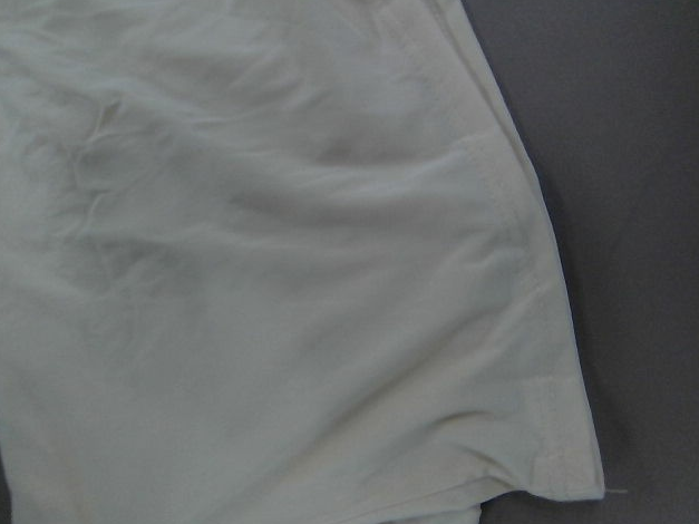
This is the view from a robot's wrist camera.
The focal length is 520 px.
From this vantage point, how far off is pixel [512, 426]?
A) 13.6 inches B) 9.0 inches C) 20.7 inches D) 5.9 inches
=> B
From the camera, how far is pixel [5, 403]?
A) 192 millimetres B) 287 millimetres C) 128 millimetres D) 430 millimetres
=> B
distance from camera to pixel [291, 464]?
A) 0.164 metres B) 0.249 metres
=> B
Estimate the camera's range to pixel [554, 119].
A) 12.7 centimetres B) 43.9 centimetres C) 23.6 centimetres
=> C
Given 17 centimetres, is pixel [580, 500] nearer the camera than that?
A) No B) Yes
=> A
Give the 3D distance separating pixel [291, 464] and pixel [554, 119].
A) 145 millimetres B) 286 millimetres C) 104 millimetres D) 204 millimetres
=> D
